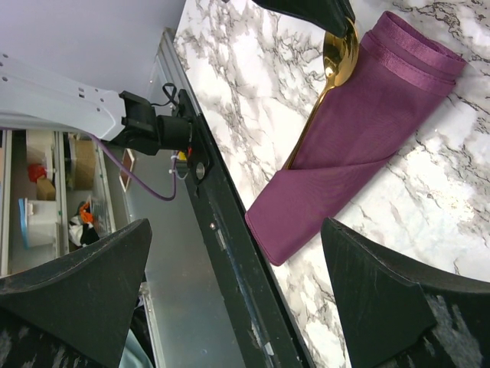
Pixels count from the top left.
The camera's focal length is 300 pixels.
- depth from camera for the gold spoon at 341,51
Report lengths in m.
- The camera is 0.231 m from the gold spoon at 341,51.
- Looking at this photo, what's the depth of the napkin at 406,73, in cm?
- 21.1 cm or so.
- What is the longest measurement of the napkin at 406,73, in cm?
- Best guess, 26.2 cm.
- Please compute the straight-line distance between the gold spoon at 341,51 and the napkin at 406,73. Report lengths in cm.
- About 5.1 cm, straight-line.
